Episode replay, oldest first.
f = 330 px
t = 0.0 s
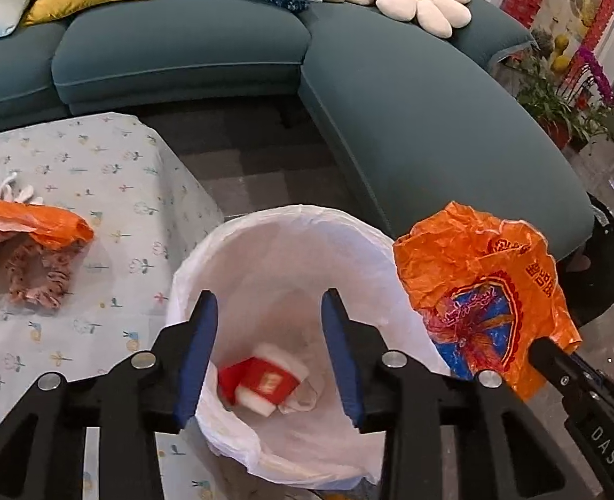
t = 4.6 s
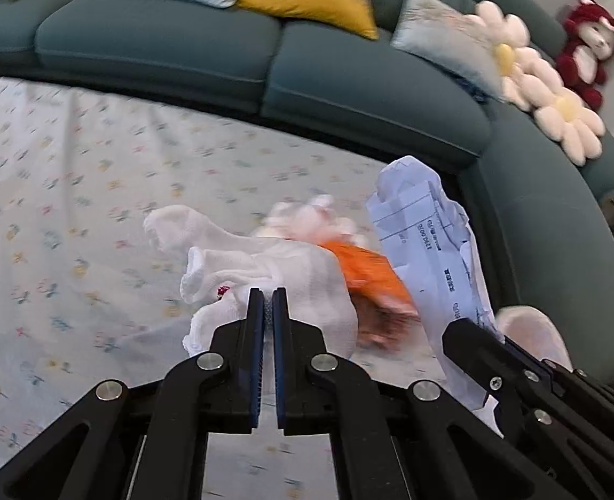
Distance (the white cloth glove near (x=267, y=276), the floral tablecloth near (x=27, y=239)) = 28.5 cm
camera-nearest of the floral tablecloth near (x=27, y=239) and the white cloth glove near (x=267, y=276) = the white cloth glove
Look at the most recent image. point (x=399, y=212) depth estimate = 15.3 cm
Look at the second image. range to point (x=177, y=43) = 64.2 cm
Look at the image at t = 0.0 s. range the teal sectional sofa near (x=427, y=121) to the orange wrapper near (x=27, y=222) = 67.9 cm
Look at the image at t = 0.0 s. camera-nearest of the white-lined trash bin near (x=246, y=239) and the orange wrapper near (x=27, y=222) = the orange wrapper
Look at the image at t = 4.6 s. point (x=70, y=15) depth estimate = 54.9 cm
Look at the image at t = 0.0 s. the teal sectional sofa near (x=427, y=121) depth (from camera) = 60.9 cm
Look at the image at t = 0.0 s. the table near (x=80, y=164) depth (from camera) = 31.4 cm
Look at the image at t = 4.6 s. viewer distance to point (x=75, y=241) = 26.3 cm
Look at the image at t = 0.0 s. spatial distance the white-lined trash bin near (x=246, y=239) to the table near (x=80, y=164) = 22.9 cm
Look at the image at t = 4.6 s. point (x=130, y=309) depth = 25.7 cm
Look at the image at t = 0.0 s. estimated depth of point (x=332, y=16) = 83.6 cm
